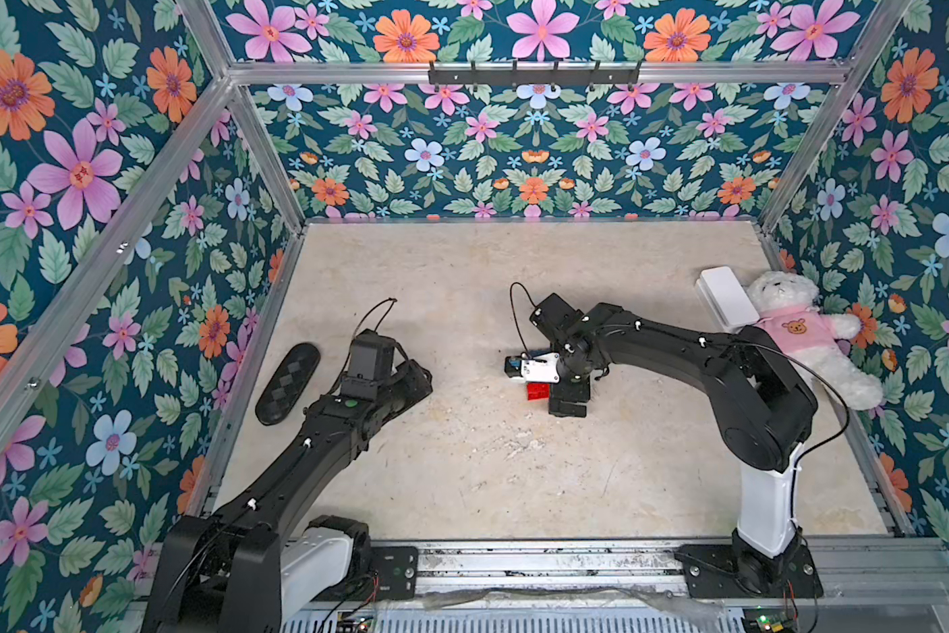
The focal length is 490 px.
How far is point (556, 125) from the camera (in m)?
1.062
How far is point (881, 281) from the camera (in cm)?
90.8
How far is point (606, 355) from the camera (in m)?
0.676
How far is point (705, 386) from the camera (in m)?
0.521
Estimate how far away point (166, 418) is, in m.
0.819
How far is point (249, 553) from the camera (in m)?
0.411
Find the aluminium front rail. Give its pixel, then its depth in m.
(485, 578), 0.761 m
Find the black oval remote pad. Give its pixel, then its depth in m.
(299, 367), 0.942 m
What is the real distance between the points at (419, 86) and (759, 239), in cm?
87.3
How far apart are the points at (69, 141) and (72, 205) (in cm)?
8.3
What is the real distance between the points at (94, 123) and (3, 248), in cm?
21.1
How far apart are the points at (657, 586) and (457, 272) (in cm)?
69.5
